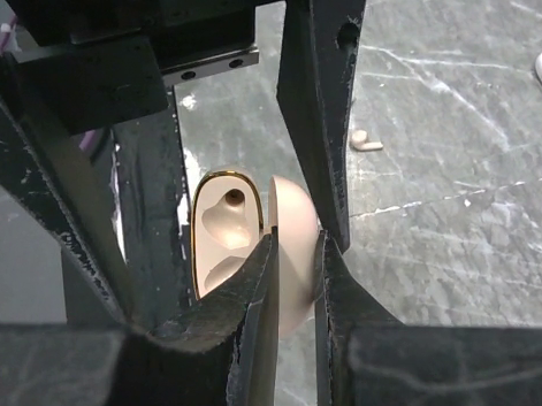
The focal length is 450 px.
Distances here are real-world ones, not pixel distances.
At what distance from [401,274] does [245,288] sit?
1.076 feet

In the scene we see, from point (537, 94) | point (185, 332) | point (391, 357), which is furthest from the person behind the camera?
point (537, 94)

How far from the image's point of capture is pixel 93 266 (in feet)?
0.478

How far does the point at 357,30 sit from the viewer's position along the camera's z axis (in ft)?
0.439

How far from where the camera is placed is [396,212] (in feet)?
1.358

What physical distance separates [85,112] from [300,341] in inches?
11.34

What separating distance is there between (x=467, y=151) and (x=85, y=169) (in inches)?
14.37

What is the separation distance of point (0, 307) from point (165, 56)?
34.7cm

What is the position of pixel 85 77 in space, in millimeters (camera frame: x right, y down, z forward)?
(-61, -42, 155)

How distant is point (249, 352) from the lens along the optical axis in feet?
0.259

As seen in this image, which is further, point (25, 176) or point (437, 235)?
point (437, 235)

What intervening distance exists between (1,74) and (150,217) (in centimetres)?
31.8

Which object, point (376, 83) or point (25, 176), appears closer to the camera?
point (25, 176)

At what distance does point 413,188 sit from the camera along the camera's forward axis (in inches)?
16.45

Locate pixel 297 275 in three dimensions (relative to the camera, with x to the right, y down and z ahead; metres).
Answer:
(0.008, 0.022, 0.137)

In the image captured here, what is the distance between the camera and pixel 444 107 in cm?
43.3

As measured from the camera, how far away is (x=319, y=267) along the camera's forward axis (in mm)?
123

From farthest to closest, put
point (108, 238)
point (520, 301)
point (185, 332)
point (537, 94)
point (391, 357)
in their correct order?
point (537, 94), point (520, 301), point (108, 238), point (185, 332), point (391, 357)

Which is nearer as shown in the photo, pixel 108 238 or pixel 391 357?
pixel 391 357

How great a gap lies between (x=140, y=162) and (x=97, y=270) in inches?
12.12

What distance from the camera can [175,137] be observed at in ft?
1.461

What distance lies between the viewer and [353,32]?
134 mm

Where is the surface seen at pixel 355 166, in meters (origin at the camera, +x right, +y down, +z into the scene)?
(0.081, -0.035, 0.427)
